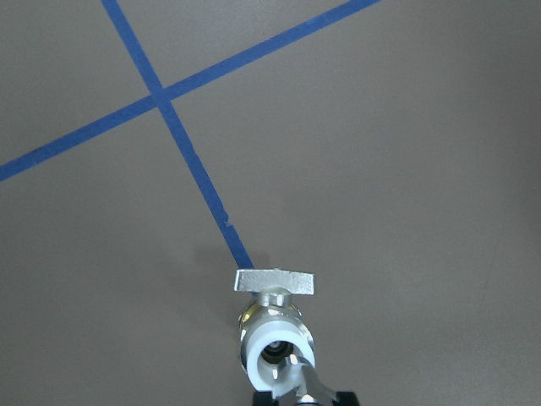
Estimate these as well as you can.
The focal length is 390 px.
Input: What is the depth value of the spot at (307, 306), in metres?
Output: 0.281
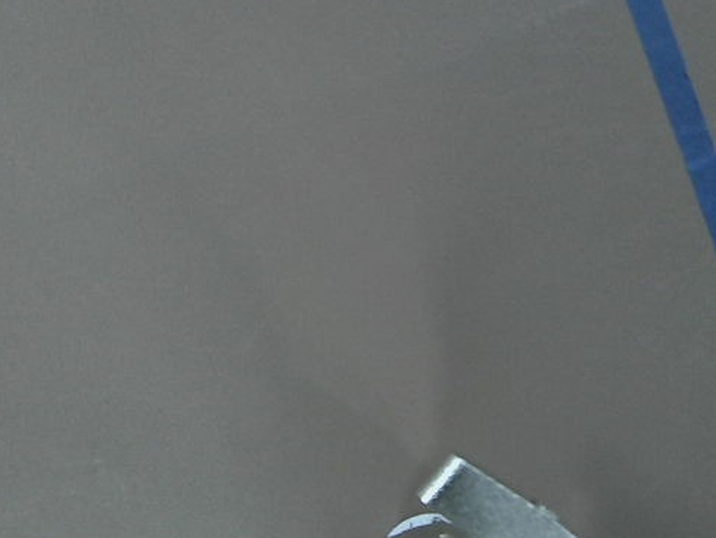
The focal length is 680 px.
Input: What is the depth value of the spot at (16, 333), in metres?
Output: 0.207
